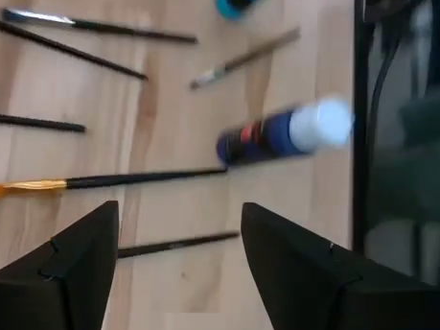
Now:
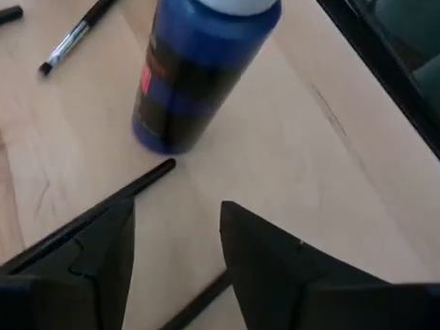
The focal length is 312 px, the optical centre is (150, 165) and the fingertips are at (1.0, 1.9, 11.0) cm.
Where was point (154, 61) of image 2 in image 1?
[256, 132]
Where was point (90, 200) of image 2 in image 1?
[179, 165]
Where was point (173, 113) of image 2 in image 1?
[248, 157]
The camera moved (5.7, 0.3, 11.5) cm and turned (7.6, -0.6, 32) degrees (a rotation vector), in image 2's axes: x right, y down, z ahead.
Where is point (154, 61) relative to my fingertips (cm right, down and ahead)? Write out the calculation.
In image 1: (256, 132)
Lens distortion: small
Without the rotation = (256, 132) rotated by (-7.6, 0.6, -32) degrees = (236, 120)
Parallax in x = 236 - 154 = 82 px
Pixels from centre = 236 - 150 = 86 px
Depth = (focal length · move right - pixels from centre · move ahead) / parallax = (312 · 5.7 - 86 · 11.5) / 82 = (1778.4 - 989) / 82 = 789.4 / 82 = 9.6 cm
Right of the camera = (x - centre x) · depth / focal length = (154 - 150) · 9.6 / 312 = 0.1 cm
Down from the camera = (y - centre y) · depth / focal length = (61 - 165) · 9.6 / 312 = -3.2 cm
From the fingertips = (right, down, depth) - fingertips = (0.1, -3.2, 9.6) - (1.0, 1.9, 11.0) = (-0.9, -5.1, -1.4) cm
Between the fingers? no
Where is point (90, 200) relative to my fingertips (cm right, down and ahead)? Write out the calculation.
In image 1: (179, 165)
Lens distortion: small
Without the rotation = (179, 165) rotated by (-7.6, 0.6, -32) degrees = (189, 188)
Parallax in x = 189 - 90 = 99 px
Pixels from centre = 189 - 150 = 39 px
Depth = (focal length · move right - pixels from centre · move ahead) / parallax = (312 · 5.7 - 39 · 11.5) / 99 = (1778.4 - 448.5) / 99 = 1329.9 / 99 = 13.4 cm
Right of the camera = (x - centre x) · depth / focal length = (90 - 150) · 13.4 / 312 = -2.6 cm
Down from the camera = (y - centre y) · depth / focal length = (200 - 165) · 13.4 / 312 = 1.5 cm
From the fingertips = (right, down, depth) - fingertips = (-2.6, 1.5, 13.4) - (1.0, 1.9, 11.0) = (-3.6, -0.4, 2.4) cm
Between the fingers? no
